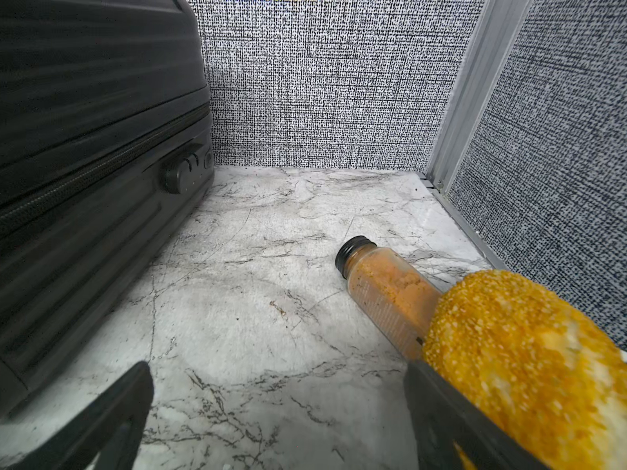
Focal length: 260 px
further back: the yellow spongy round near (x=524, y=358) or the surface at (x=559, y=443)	The yellow spongy round near (x=524, y=358)
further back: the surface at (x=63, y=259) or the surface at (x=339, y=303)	The surface at (x=339, y=303)
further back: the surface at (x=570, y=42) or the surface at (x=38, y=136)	The surface at (x=570, y=42)
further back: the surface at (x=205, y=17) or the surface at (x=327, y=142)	The surface at (x=327, y=142)
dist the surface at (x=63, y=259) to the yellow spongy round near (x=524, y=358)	0.25 metres
